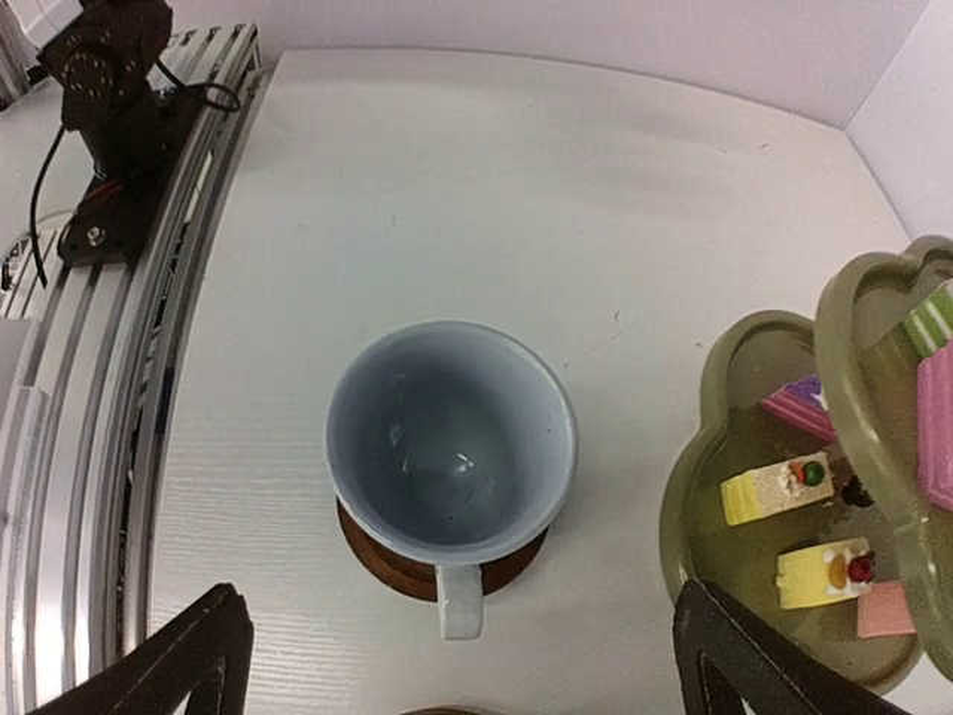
please estimate depth for the blue cup

About 23.0cm.

Any idea how wide the blue cup is?

Probably around 8.2cm.

What distance is the brown coaster @ (408, 577) from the camera at?

Close to 23.1cm.

